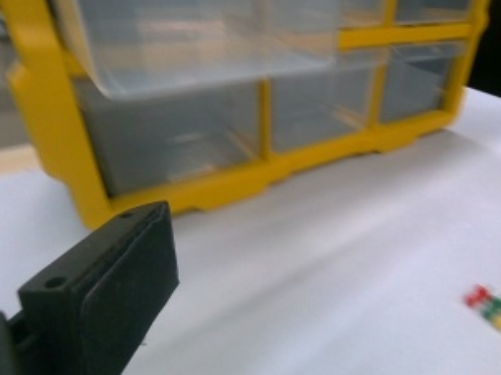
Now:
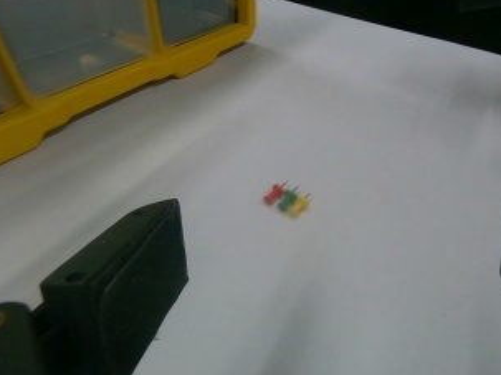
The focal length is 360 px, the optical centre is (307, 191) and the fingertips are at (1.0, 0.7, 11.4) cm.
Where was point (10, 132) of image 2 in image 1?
[248, 179]
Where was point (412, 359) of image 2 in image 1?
out of view
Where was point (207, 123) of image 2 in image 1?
[404, 202]
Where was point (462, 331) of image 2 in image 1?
out of view
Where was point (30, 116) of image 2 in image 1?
[264, 168]
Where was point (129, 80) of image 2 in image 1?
[340, 149]
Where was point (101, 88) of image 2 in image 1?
[317, 153]
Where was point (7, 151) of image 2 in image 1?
[241, 193]
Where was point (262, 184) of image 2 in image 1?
[462, 280]
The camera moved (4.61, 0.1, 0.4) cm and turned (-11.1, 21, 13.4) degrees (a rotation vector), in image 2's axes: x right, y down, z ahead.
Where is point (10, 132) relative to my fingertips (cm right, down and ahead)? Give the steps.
Match in image 1: (248, 179)
Lens distortion: small
Corrected for the turn = (248, 179) rotated by (11.1, -21, -13.4) degrees = (84, 135)
Shift in x = 84 - 10 = 74 px
Pixels from centre = 84 - 307 = -223 px
Depth = (focal length · move right - pixels from centre · move ahead) / shift = (360 · 4.61 - (-223) · 0.4) / 74 = (1659.6 - (-89.2)) / 74 = 1748.8 / 74 = 23.6 cm
Right of the camera ≈ -19.7 cm
Down from the camera ≈ -3.9 cm
Offset = (right, down, depth) - fingertips = (-19.7, -3.9, 23.6) - (1.0, 0.7, 11.4) = (-20.7, -4.6, 12.2) cm
If I closed now, would that point be between the fingertips? no
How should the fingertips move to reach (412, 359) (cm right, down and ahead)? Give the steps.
Match in image 1: out of view, so can't triangulate
Depth by eye ≈ 17.3 cm
Right of the camera = (x - centre x) · depth / focal length = (412 - 307) · 17.3 / 360 = 5.0 cm
Down from the camera = (y - centre y) · depth / focal length = (359 - 191) · 17.3 / 360 = 8.1 cm
Offset = (right, down, depth) - fingertips = (5.0, 8.1, 17.3) - (1.0, 0.7, 11.4) = (4.0, 7.4, 5.9) cm
If I closed now, would that point be between the fingertips? no
